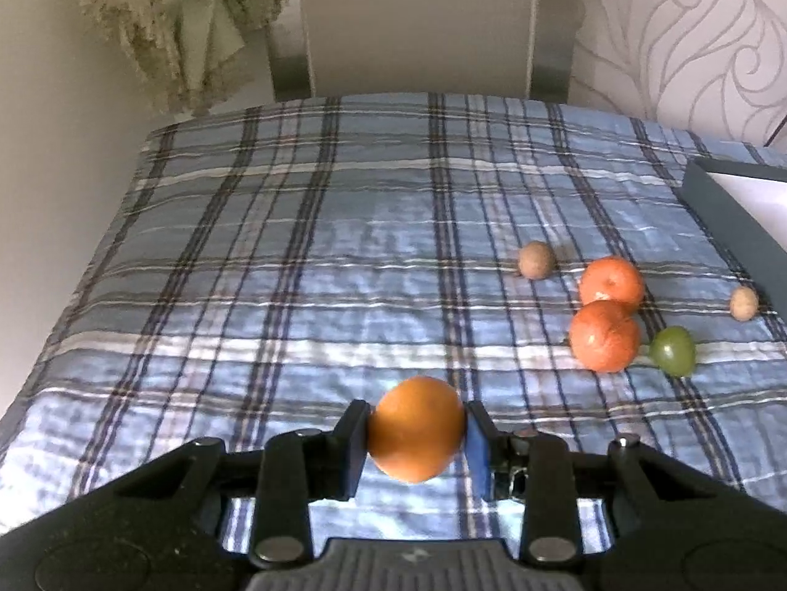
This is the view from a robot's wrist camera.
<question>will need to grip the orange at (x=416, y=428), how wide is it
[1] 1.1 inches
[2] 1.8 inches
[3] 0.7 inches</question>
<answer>1</answer>
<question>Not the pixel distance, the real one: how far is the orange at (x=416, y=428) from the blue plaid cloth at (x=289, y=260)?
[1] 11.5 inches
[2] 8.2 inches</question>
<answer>2</answer>
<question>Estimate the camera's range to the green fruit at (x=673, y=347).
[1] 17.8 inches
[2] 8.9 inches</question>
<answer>2</answer>
